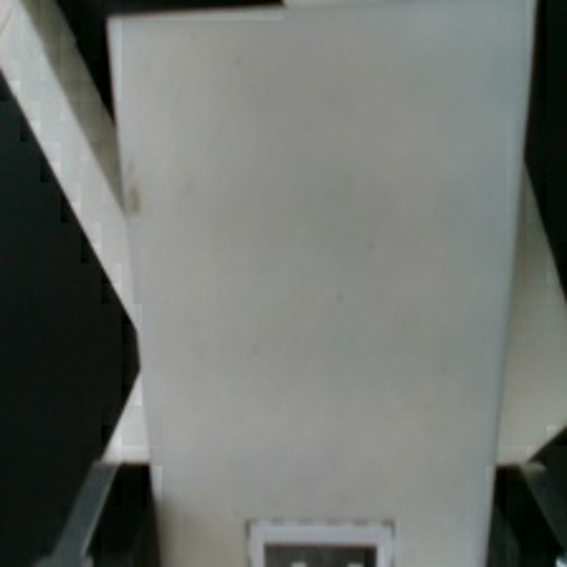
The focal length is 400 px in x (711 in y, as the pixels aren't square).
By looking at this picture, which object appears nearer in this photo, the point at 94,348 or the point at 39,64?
the point at 39,64

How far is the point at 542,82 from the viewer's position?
209mm

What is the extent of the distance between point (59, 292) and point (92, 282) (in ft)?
0.073

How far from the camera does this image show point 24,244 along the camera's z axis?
0.776 feet

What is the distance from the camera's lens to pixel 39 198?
0.230m

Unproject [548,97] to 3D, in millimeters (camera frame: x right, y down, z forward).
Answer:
(137, -54, 210)

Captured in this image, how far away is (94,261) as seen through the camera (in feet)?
0.767

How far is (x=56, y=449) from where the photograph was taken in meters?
0.265

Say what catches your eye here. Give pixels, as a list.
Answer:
- cabinet (317, 254)

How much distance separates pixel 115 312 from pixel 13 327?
6.8 cm

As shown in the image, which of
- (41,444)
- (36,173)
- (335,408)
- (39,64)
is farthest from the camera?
(41,444)

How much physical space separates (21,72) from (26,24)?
0.013 metres

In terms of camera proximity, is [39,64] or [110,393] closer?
[39,64]

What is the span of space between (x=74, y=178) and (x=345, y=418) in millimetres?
181

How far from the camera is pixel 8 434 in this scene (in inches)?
10.43

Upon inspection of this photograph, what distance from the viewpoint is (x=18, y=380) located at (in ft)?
0.844

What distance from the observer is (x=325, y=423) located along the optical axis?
0.069 meters

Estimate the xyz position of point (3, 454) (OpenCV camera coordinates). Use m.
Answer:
(-0.190, 0.066, 0.268)
